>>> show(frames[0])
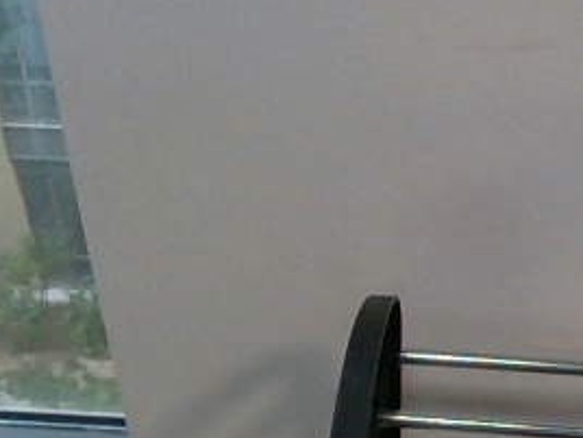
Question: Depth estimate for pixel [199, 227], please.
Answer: Around 54.8 cm

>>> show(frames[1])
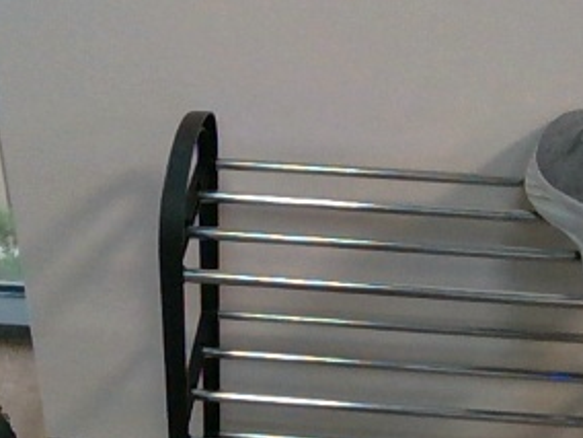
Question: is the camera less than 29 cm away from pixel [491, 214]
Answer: No

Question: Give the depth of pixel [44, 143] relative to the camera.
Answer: Around 64.1 cm

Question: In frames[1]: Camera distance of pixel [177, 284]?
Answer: Around 51.4 cm

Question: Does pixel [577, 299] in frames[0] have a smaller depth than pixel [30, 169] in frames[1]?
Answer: Yes

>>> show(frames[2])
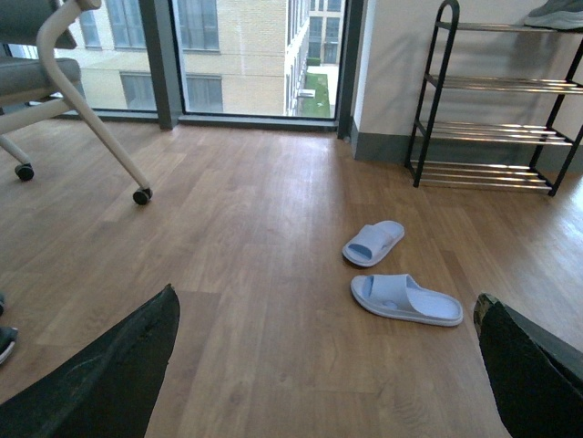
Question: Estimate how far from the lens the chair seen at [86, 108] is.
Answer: Around 89.6 cm

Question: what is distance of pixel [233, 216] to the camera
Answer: Around 110.8 cm

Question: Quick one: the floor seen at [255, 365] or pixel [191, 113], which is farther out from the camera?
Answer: Pixel [191, 113]

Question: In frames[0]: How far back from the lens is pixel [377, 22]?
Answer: Around 46.8 cm

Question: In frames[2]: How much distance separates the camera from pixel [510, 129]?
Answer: Around 134.2 cm

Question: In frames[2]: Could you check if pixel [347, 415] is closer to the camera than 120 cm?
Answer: Yes

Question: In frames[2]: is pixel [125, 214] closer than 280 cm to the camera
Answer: Yes

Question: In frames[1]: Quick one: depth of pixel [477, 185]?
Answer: Around 62.2 cm

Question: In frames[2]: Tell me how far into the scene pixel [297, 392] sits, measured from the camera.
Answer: Around 61.4 cm

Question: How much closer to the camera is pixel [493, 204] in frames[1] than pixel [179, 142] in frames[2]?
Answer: 107.7 cm

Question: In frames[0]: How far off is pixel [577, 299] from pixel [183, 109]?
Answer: Around 25.5 cm

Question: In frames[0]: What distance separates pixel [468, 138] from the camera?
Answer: Around 48.4 cm

